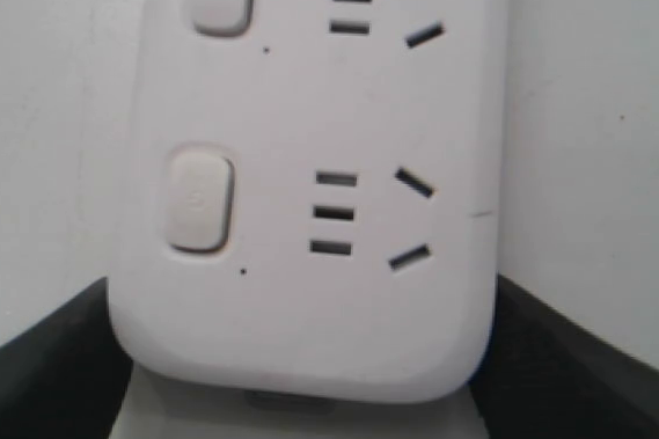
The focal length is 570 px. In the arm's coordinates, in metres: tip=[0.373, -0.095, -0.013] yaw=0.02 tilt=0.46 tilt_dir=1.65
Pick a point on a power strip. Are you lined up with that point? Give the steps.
Power strip: at (309, 227)
Going straight down, the gripper lands at: (303, 340)
Error right in the image ≈ 0.001 m
Error up in the image ≈ 0.023 m
Image right, in the arm's axes = (cos(yaw), sin(yaw)) = (cos(0.02), sin(0.02)) = (1.000, 0.020)
Image up, in the arm's axes = (-sin(yaw), cos(yaw)) = (-0.020, 1.000)
Move = error right × image right + error up × image up = 0.001 × (1.000, 0.020) + 0.023 × (-0.020, 1.000) = (0.001, 0.023) m
Target = tip + move = (0.373, -0.095) + (0.001, 0.023) = (0.374, -0.072) m
Distance to move = √(0.001² + 0.023²) = 0.023 m
Lined up (within 0.02 m)? 0.023 ≥ 0.02, so no
